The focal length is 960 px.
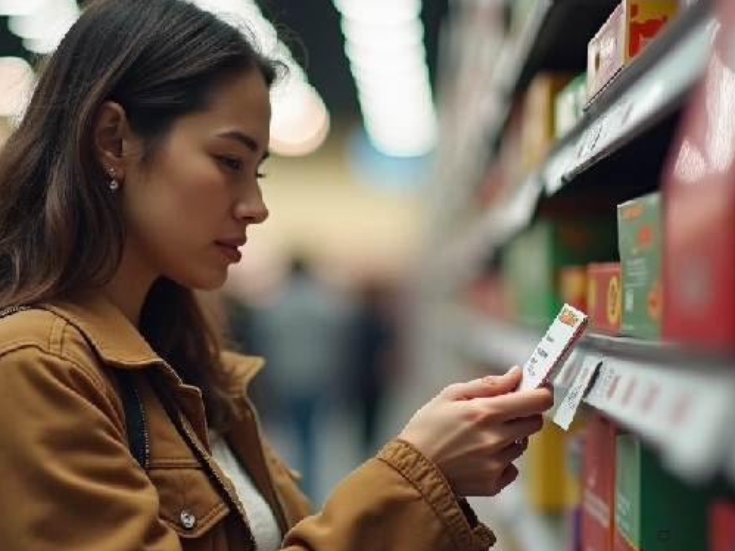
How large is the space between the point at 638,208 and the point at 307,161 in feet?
44.5

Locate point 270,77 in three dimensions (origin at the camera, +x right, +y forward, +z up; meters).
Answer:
(-0.16, 1.62, 0.33)

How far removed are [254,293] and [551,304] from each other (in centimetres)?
1202

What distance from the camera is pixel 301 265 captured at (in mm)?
6811

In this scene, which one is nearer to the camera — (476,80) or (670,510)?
(670,510)

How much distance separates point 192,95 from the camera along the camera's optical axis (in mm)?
1371

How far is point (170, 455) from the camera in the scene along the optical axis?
4.12ft

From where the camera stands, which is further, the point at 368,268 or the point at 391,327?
the point at 368,268

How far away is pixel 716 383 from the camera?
0.73m

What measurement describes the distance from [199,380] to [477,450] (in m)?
0.67

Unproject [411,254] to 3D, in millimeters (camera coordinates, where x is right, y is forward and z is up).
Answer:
(689, 15003, 332)

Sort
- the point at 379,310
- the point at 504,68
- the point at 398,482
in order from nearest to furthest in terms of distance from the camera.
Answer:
the point at 398,482 → the point at 504,68 → the point at 379,310

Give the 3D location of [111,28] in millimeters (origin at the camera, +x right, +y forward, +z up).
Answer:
(-369, 1392, 355)

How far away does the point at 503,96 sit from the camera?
259 centimetres

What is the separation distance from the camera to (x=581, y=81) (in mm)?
1562

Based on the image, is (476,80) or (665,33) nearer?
(665,33)

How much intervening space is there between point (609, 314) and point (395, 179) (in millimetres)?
13694

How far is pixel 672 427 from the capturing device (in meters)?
0.77

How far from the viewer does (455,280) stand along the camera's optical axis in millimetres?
6132

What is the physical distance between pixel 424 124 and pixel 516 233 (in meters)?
9.69

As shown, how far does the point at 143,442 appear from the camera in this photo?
4.02 ft

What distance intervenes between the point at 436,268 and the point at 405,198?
233 inches

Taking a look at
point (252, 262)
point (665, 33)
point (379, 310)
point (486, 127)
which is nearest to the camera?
point (665, 33)
